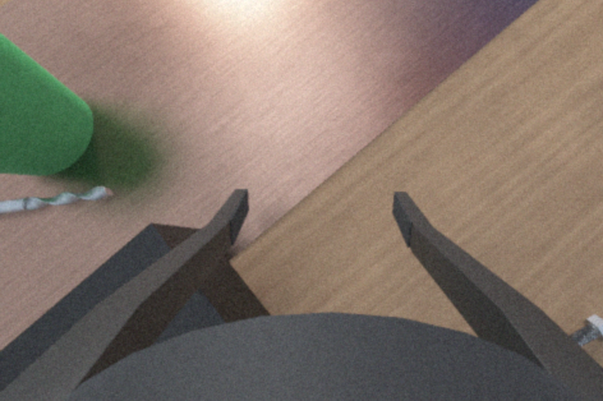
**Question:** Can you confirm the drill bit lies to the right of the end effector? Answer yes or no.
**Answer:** no

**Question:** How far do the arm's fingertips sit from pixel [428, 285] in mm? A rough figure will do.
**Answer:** 72 millimeters

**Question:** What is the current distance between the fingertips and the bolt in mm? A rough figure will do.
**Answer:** 136 millimeters

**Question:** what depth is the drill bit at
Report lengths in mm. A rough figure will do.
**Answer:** 178 millimeters

